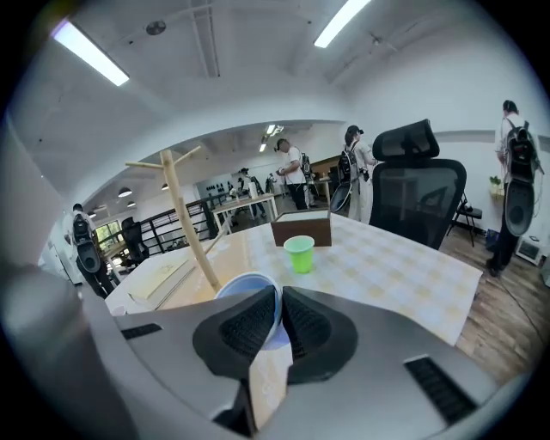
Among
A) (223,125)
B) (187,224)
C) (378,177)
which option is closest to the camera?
(187,224)

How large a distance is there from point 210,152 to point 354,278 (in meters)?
5.674

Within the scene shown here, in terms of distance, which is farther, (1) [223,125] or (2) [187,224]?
(1) [223,125]

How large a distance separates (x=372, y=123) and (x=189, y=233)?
372.8 cm

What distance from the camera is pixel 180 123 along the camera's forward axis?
1845mm

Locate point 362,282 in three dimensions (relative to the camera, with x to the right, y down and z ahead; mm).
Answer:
(184, 130, 240)

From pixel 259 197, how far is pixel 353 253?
250.3 centimetres

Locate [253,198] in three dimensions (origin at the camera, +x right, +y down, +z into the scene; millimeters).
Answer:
(-517, -519, 2666)

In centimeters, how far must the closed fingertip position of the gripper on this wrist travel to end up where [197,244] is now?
20.4

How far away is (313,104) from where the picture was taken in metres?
2.331

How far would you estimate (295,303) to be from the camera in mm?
80

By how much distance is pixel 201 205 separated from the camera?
255.6 centimetres

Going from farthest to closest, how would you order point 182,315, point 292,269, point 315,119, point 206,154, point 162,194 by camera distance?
point 206,154
point 162,194
point 315,119
point 292,269
point 182,315

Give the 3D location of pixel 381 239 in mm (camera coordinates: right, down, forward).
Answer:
(342, 54, 359)

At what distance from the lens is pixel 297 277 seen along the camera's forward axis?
30.8 cm

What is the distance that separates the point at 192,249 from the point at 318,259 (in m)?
0.319

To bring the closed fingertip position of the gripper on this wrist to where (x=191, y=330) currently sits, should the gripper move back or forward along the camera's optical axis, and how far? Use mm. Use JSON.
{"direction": "back", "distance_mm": 66}

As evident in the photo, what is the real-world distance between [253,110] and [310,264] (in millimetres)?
3060

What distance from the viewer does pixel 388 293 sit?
0.191 m

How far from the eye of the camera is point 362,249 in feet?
1.125

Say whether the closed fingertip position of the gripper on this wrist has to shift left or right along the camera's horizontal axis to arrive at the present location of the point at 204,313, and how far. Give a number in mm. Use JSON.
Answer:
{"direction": "left", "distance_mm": 31}

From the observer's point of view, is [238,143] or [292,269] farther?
[238,143]

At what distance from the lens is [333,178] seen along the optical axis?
3.289m

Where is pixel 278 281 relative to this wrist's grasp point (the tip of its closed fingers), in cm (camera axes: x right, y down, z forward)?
(0.7, 9.4, 20.2)

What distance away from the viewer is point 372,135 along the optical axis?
7.328 ft

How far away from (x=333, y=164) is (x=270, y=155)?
255.5 centimetres

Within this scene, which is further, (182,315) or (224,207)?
(224,207)
